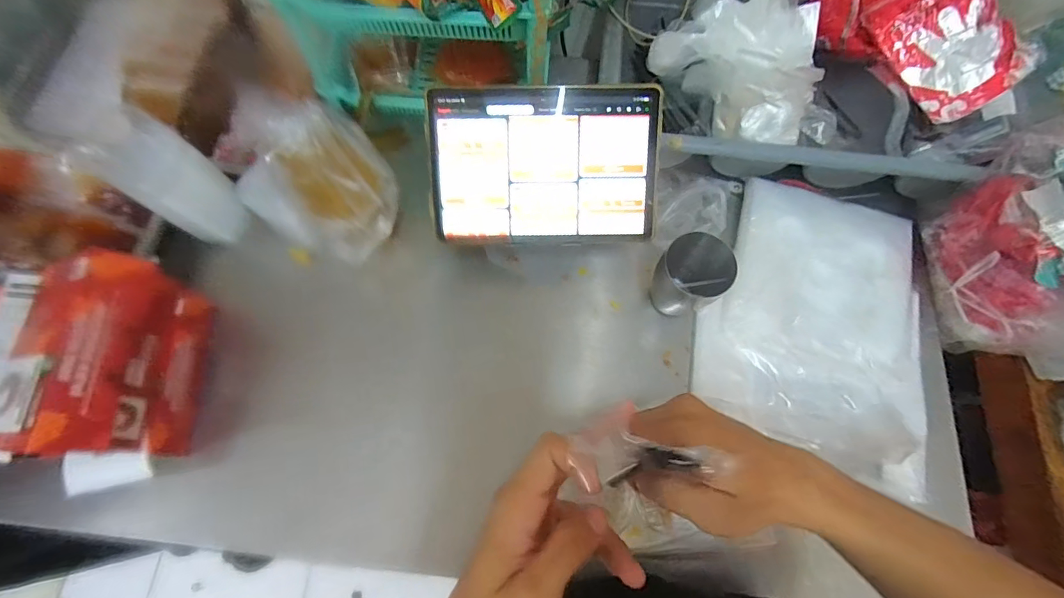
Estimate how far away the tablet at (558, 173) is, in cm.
51.5
